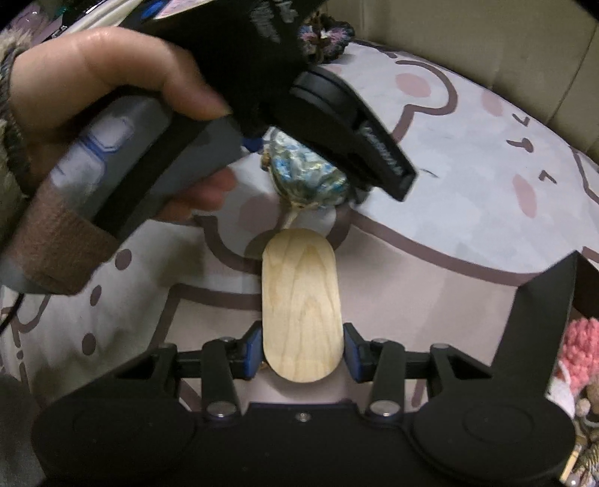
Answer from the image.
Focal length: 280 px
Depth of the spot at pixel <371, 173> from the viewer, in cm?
13.3
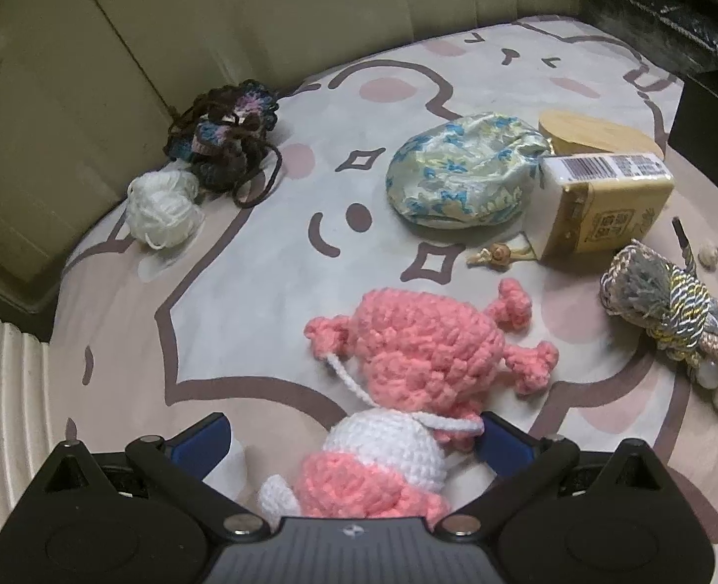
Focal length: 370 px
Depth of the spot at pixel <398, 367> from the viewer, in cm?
12.7
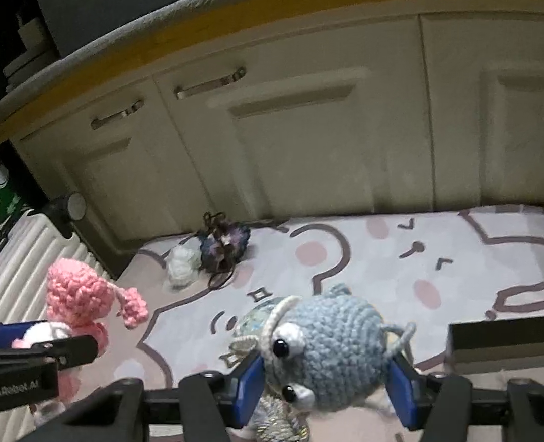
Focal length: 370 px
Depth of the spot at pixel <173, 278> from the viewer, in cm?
55.8
